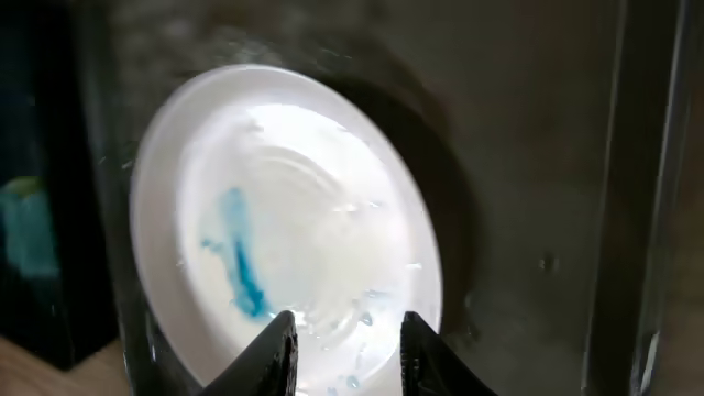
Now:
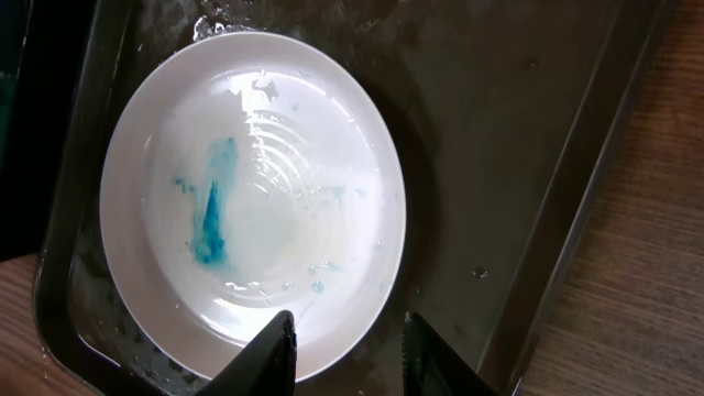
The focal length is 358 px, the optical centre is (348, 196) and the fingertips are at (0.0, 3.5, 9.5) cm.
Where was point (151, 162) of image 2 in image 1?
[177, 230]
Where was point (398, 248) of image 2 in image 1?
[434, 258]
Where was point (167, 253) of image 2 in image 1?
[218, 315]
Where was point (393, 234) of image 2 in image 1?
[425, 245]
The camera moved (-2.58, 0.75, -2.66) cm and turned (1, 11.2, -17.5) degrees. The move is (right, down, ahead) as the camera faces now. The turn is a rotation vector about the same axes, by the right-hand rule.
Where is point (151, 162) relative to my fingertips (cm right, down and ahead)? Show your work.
Match in image 1: (177, 230)
Lens distortion: small
With the camera's turn undone = (177, 230) rotated by (-1, -11.2, 17.5) degrees = (78, 170)
Parallax in x = 78 - 151 = -73 px
Pixels from centre = 78 - 348 = -270 px
Depth = (focal length * move right - pixels from centre * move ahead) / parallax = (358 * (-2.58) - (-270) * (-2.66)) / (-73) = (-923.64 - 718.2) / (-73) = -1641.84 / (-73) = 22.5 cm
Right of the camera = (x - centre x) * depth / focal length = (151 - 348) * 22.5 / 358 = -12.4 cm
Down from the camera = (y - centre y) * depth / focal length = (162 - 196) * 22.5 / 358 = -2.1 cm
From the fingertips = (right, down, depth) - fingertips = (-12.4, -2.1, 22.5) - (0.0, 3.5, 9.5) = (-12.4, -5.6, 13.0) cm
Between the fingers? no
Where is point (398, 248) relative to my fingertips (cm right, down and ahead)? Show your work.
Match in image 1: (434, 258)
Lens distortion: small
With the camera's turn undone = (434, 258) rotated by (-1, -11.2, 17.5) degrees = (341, 275)
Parallax in x = 341 - 398 = -57 px
Pixels from centre = 341 - 348 = -7 px
Depth = (focal length * move right - pixels from centre * move ahead) / parallax = (358 * (-2.58) - (-7) * (-2.66)) / (-57) = (-923.64 - 18.62) / (-57) = -942.26 / (-57) = 16.5 cm
Right of the camera = (x - centre x) * depth / focal length = (398 - 348) * 16.5 / 358 = 2.3 cm
Down from the camera = (y - centre y) * depth / focal length = (248 - 196) * 16.5 / 358 = 2.4 cm
From the fingertips = (right, down, depth) - fingertips = (2.3, 2.4, 16.5) - (0.0, 3.5, 9.5) = (2.3, -1.1, 7.0) cm
Between the fingers? no
